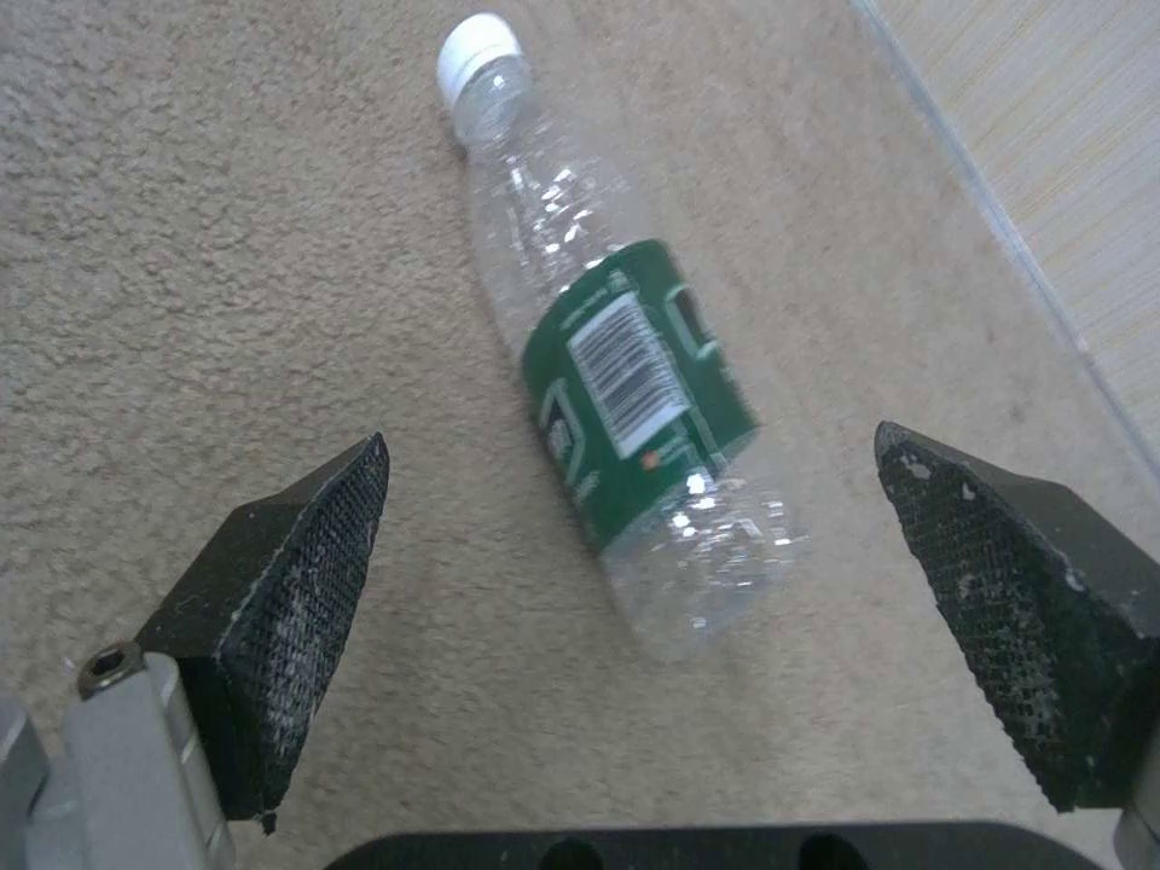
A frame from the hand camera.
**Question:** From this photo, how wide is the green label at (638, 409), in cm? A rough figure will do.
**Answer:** 6 cm

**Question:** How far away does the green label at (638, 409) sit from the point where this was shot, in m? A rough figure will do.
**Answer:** 0.17 m

